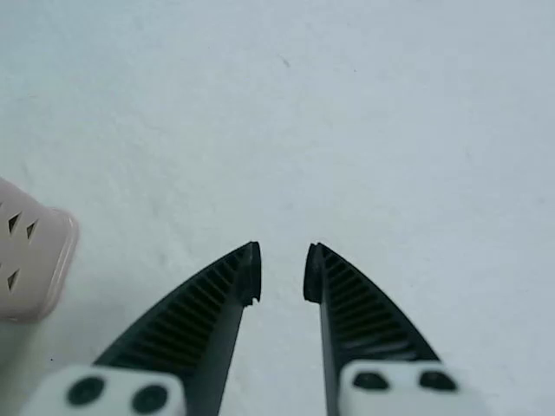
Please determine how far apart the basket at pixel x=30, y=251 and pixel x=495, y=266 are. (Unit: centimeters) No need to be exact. 29
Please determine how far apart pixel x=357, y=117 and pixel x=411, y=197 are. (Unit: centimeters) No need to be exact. 7
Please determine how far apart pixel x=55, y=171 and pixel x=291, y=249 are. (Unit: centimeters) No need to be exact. 17
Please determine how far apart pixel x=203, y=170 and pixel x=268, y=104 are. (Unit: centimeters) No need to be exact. 7
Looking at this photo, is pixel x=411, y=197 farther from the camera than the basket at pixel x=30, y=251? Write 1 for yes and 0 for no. 1
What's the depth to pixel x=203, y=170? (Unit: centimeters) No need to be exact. 28
